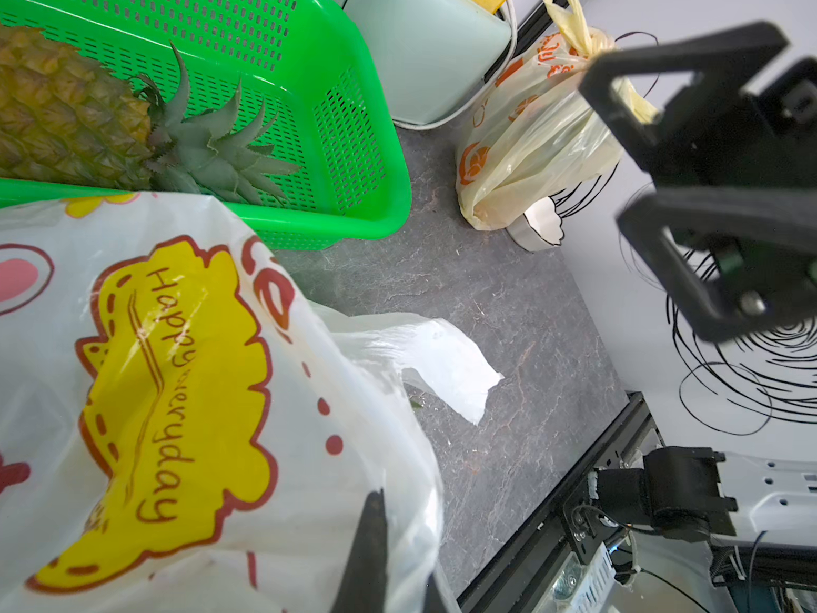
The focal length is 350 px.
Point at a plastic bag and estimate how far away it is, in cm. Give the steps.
Position in the image: (537, 143)
Edge pixels: (493, 89), (616, 162)
Apparent span = √((616 - 493)² + (162 - 89)²) = 143 px
Real span ≈ 18.5 cm
Depth = focal length × real span / apparent span = 350 × 18.5 / 143 = 45.3 cm
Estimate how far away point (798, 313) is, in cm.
12.7
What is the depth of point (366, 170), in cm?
34.8
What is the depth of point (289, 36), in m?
0.368
